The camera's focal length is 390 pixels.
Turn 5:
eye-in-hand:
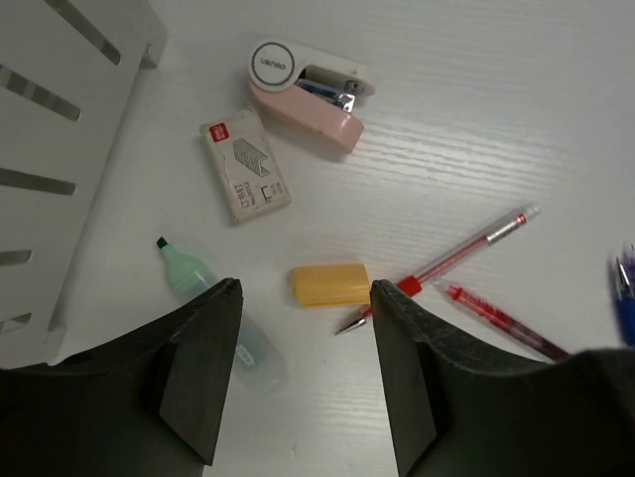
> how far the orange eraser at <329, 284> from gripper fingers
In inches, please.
2.1
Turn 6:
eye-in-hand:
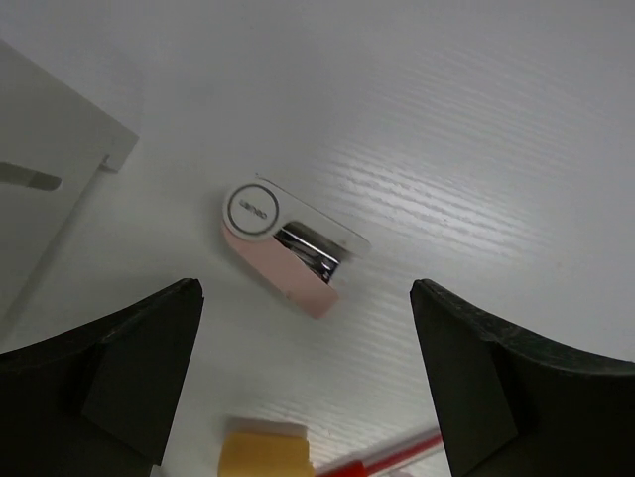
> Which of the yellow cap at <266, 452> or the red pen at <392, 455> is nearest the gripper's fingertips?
yellow cap
